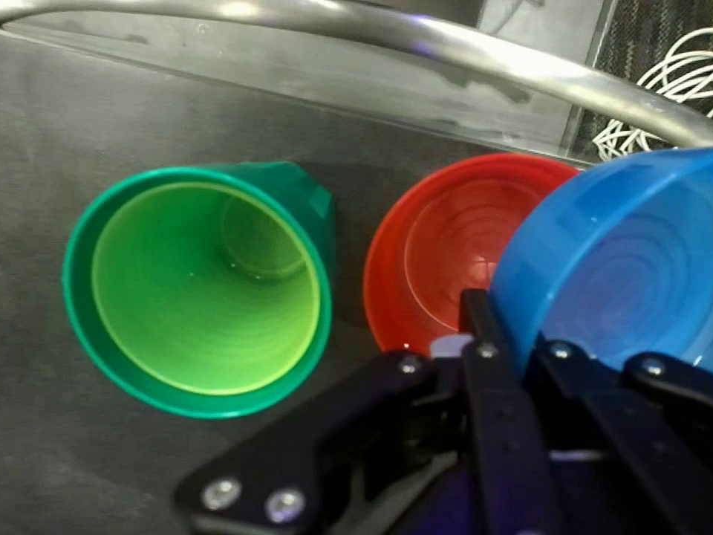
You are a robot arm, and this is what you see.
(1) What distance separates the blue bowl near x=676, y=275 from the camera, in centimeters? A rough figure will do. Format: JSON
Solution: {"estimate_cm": 19}
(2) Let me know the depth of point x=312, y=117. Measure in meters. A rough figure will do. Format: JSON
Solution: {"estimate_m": 0.27}
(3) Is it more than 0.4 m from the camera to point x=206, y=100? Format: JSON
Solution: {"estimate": false}
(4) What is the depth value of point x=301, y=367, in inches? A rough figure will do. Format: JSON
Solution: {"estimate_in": 7}
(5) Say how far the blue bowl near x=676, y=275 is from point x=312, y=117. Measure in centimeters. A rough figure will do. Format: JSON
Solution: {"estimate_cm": 17}
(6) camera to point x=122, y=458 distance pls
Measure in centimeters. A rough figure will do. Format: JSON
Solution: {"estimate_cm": 34}
